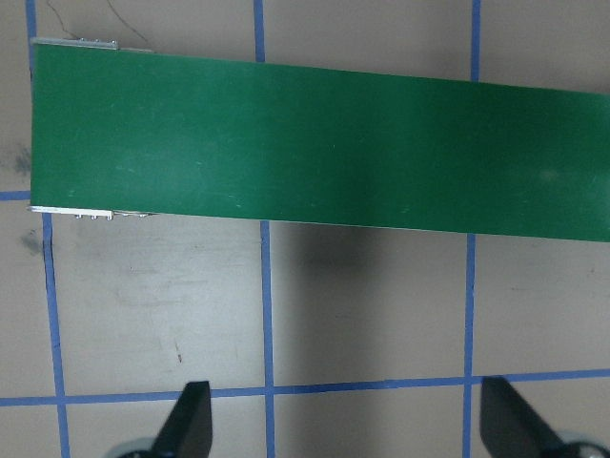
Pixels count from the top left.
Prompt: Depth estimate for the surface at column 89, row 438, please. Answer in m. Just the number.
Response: 0.517

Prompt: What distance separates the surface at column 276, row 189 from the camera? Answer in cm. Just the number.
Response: 43.4

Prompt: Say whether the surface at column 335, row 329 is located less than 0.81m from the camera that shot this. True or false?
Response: true

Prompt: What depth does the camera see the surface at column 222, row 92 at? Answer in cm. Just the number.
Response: 42.4

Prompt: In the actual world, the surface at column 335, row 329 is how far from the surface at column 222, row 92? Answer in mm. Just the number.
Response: 294

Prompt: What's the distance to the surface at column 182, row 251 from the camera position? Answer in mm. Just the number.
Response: 504

